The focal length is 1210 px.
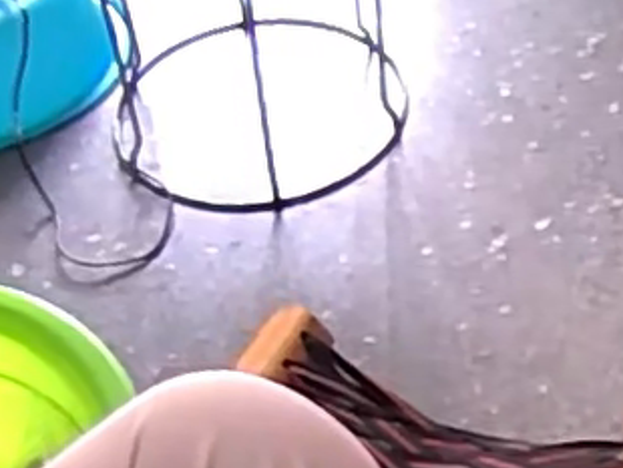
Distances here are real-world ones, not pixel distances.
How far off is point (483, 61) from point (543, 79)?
0.076 m

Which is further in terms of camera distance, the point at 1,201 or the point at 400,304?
the point at 1,201

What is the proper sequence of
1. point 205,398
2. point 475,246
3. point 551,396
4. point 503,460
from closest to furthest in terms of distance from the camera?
point 205,398 < point 503,460 < point 551,396 < point 475,246

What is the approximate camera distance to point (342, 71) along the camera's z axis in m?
1.430

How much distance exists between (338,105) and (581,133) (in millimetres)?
317

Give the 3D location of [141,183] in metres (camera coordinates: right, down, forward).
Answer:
(-0.184, -0.054, 1.304)

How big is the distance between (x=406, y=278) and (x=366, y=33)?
35.7 cm

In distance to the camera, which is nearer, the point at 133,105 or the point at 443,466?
the point at 443,466

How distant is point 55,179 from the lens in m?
1.316

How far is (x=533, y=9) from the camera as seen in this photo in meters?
1.410

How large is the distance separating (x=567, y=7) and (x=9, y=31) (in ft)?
2.125

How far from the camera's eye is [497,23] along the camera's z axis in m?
1.405

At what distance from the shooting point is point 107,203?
1292 mm

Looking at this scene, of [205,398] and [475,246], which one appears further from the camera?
[475,246]

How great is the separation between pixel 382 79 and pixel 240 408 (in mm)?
974

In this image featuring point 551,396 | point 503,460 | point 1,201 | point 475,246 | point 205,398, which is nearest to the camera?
point 205,398

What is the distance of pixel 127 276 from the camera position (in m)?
1.203

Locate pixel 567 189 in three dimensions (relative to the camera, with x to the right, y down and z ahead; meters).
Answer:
(0.256, -0.044, 1.203)

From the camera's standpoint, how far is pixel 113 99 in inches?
51.93

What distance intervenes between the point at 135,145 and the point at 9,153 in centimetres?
14.1

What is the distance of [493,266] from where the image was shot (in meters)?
1.153

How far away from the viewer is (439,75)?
1.366 m

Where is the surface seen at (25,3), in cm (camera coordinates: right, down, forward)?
(-32.6, -26.3, 136.4)
